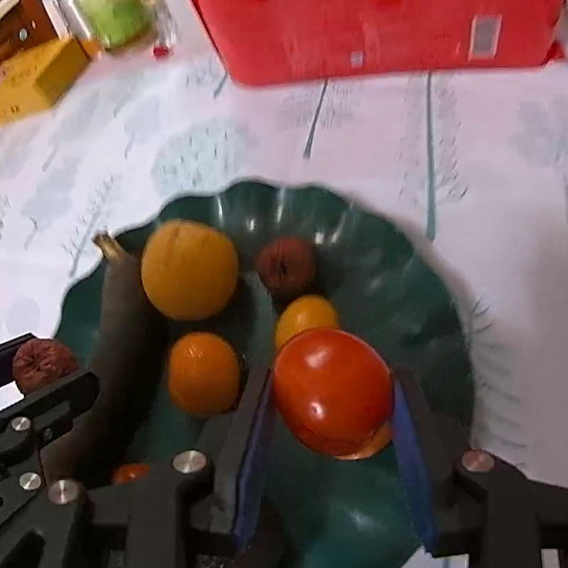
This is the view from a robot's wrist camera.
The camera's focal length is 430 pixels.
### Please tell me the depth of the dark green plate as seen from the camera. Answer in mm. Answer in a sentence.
The depth is 173 mm.

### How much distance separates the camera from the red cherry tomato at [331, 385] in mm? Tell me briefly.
110 mm from the camera.

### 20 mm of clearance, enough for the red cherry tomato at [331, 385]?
No.

